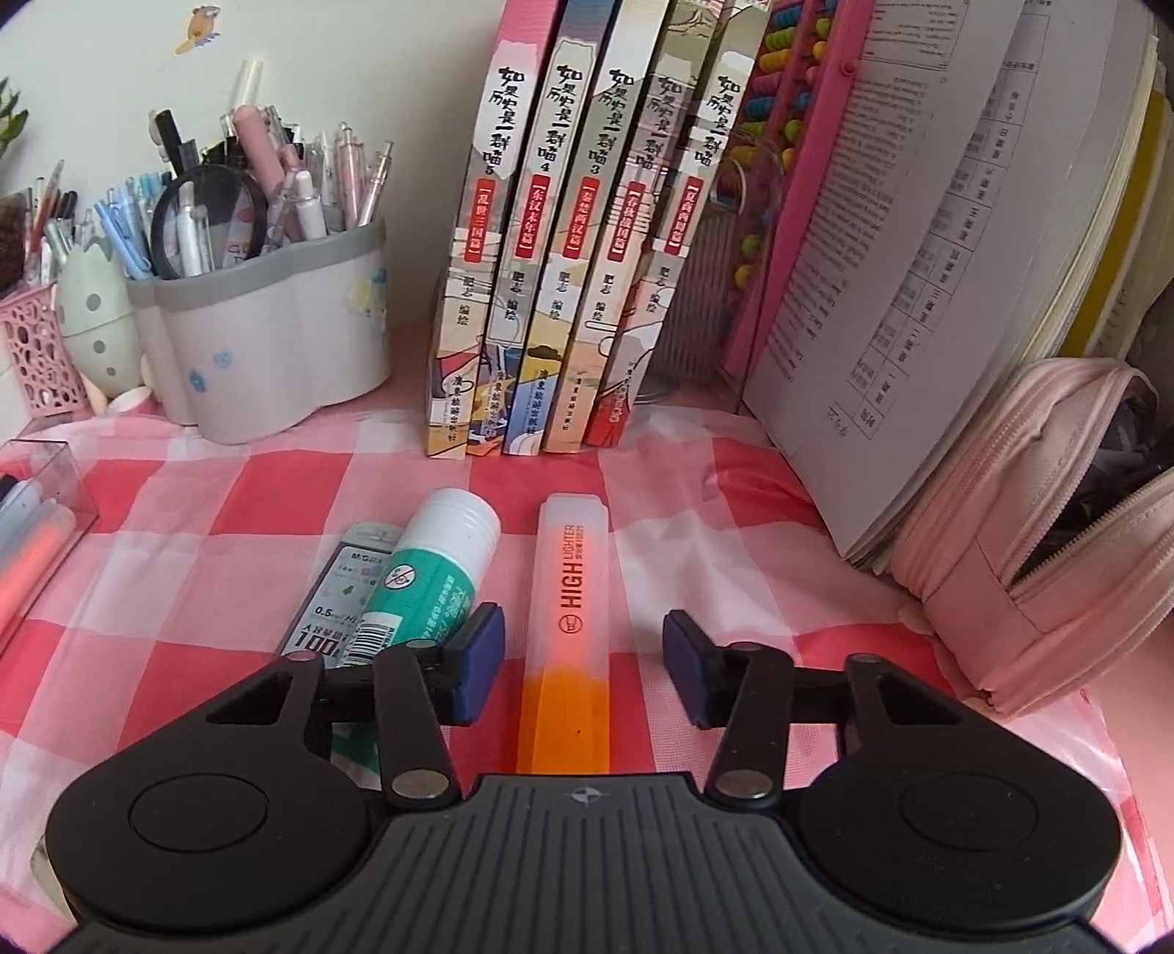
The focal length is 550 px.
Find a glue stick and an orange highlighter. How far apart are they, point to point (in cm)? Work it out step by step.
Glue stick: at (422, 597), depth ≈ 14.1 cm
Orange highlighter: at (564, 726), depth ≈ 12.9 cm
Difference across the image ≈ 4.9 cm
Depth difference = 14.1 - 12.9 = 1.2 cm
Total distance = sqrt(difference across the image^2 + depth difference^2) = sqrt(4.9^2 + 1.2^2) = 5.0 cm
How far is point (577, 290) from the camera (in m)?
0.197
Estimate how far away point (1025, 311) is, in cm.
12.8
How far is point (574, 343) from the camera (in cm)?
21.0
